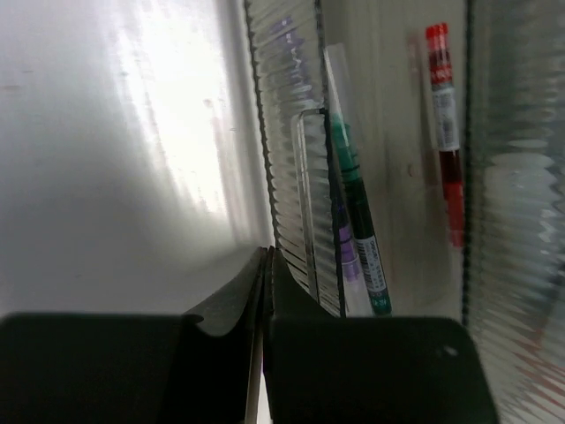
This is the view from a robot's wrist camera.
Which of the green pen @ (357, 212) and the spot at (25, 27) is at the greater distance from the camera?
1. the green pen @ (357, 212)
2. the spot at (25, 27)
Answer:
1. the green pen @ (357, 212)
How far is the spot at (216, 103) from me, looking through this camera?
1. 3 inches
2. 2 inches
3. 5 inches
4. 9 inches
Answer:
3. 5 inches
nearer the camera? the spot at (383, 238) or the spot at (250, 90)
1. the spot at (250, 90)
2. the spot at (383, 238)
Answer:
1. the spot at (250, 90)
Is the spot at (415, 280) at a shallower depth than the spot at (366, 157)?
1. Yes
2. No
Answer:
2. No
